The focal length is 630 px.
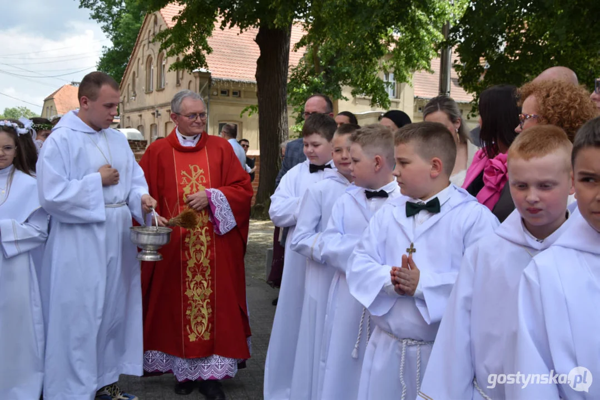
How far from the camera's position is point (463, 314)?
235cm

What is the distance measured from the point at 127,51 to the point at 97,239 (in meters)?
40.4

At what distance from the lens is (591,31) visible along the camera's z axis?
27.1 feet

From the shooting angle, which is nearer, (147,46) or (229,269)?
(229,269)

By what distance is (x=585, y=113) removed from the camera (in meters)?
2.75

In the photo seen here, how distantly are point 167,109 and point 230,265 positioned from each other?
28693mm

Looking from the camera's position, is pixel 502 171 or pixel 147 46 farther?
pixel 147 46

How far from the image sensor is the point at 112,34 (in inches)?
1672

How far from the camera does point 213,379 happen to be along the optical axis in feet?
16.3

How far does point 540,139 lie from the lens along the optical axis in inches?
87.5

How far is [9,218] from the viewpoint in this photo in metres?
4.60

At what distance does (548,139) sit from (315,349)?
242 cm

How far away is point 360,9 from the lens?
9.23m

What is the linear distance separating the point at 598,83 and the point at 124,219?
3.35m

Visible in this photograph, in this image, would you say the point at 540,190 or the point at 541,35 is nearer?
the point at 540,190

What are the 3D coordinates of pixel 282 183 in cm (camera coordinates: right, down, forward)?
(-15, -14, 524)

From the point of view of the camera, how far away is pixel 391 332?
9.95 feet

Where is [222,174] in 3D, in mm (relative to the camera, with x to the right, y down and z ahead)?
(-662, -221, 5363)

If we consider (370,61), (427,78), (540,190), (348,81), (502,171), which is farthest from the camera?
(427,78)

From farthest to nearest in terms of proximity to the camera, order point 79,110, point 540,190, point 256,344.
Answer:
point 256,344
point 79,110
point 540,190

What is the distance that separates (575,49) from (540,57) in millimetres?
739

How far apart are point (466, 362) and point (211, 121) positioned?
28.0m

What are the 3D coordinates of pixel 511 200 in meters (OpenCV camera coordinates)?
(1.06, 0.00, 3.15)
